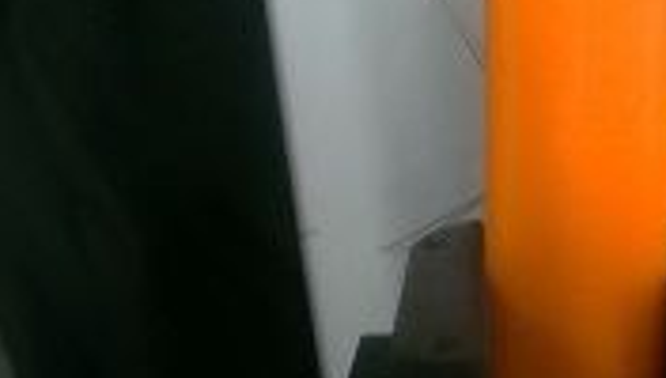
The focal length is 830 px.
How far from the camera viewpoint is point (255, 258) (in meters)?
0.305

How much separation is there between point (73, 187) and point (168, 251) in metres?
0.039

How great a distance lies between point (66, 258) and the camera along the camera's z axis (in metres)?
0.305

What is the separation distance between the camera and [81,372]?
300 mm

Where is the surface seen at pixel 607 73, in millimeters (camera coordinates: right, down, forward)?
(29, -12, 83)

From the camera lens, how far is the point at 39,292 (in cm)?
30.2

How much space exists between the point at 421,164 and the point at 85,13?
177mm

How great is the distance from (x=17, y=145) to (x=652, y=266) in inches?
10.49

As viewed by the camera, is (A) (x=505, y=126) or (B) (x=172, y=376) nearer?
(A) (x=505, y=126)

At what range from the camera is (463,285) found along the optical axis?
90 mm

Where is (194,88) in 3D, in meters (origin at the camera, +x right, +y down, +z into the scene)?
(-0.048, -0.036, 0.316)

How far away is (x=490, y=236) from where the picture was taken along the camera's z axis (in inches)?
3.62

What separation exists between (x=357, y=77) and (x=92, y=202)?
13.5 centimetres

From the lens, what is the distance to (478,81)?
20.2cm

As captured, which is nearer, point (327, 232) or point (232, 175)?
point (327, 232)

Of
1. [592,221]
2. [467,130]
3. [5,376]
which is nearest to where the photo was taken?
[592,221]

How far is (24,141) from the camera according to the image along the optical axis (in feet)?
1.025

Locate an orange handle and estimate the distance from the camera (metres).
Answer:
(584, 20), 0.083 metres
